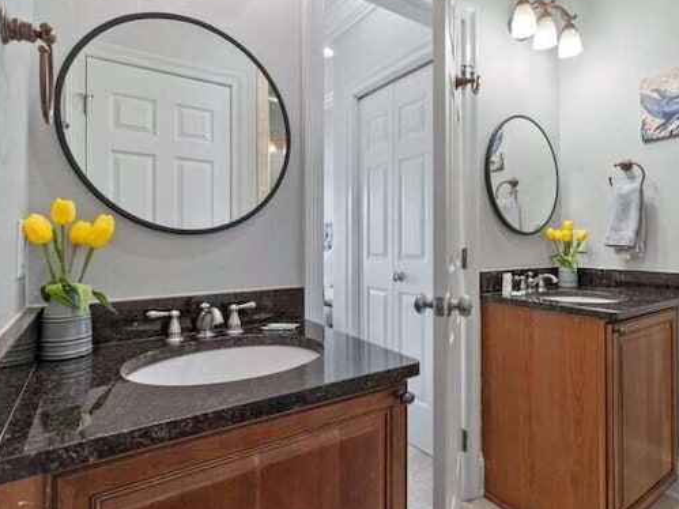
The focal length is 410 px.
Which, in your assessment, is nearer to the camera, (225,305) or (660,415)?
(225,305)

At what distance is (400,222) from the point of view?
8.04 ft

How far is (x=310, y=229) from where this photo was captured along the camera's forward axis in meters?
1.44

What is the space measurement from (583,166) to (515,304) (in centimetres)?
102

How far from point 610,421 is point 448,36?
1426mm

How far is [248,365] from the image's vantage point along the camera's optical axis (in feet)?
3.73

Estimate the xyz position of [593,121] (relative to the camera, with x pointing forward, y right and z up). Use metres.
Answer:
(2.17, 1.38, 0.72)

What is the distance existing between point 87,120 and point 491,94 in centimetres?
175

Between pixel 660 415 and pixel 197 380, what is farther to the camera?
pixel 660 415

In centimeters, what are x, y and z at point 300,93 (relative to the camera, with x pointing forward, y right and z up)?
(144, -14, 56)

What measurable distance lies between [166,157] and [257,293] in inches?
19.4

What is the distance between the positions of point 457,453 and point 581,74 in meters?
2.08

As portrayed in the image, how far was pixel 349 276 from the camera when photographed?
2807mm

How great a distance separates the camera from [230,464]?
70cm

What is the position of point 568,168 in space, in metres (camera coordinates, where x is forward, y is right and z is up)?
(2.29, 1.30, 0.49)

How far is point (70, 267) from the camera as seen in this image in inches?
42.7

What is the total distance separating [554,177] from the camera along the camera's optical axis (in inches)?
89.8

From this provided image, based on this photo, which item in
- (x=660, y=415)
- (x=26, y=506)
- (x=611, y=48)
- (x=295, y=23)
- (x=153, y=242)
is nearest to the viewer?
(x=26, y=506)

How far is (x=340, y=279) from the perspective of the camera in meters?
2.88

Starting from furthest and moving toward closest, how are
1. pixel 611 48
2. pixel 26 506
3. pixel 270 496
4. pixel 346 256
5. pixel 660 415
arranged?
pixel 346 256 > pixel 611 48 > pixel 660 415 > pixel 270 496 > pixel 26 506

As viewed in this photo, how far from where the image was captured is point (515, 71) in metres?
2.11

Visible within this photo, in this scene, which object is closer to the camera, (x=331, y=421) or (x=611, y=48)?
(x=331, y=421)

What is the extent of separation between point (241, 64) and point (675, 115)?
6.40ft
